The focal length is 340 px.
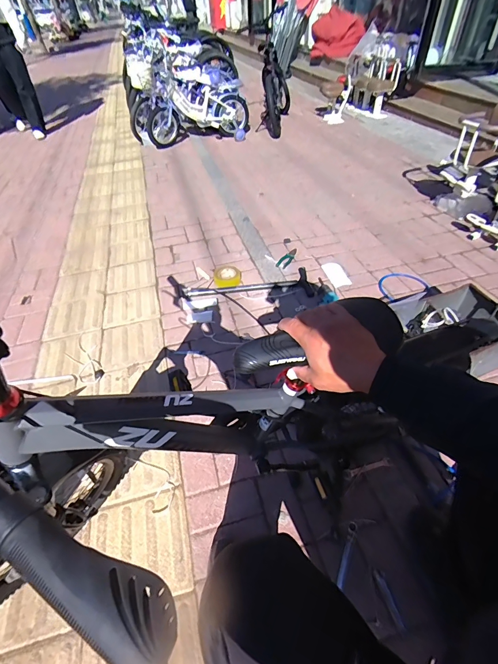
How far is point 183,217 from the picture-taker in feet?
6.717

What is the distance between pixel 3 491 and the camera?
222mm

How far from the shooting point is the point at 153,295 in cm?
156.6

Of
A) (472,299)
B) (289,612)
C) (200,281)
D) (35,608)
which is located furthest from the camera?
(200,281)

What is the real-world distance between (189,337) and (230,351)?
203mm

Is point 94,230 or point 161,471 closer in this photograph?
point 161,471

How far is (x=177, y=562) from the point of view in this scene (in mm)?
820

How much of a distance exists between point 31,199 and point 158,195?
0.867 metres

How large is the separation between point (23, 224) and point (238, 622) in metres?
2.371

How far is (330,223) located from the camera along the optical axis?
190.8cm

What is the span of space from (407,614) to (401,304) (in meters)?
0.836

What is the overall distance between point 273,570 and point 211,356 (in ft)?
3.053

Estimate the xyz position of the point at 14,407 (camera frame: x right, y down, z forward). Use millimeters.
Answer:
(-268, 86, 387)

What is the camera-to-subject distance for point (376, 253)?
5.505 ft

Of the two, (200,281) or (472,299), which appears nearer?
(472,299)

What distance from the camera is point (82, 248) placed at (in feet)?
6.208

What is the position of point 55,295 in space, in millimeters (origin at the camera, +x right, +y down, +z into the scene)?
(-914, -170, 1598)

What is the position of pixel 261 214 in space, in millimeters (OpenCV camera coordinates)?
(78, -704, 2035)

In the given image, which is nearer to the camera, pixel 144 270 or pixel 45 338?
pixel 45 338

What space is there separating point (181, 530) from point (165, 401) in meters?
0.554

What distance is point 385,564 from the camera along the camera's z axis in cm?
78.6

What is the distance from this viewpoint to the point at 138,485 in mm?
955

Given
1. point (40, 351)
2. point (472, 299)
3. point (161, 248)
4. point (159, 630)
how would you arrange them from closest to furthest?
point (159, 630) → point (472, 299) → point (40, 351) → point (161, 248)
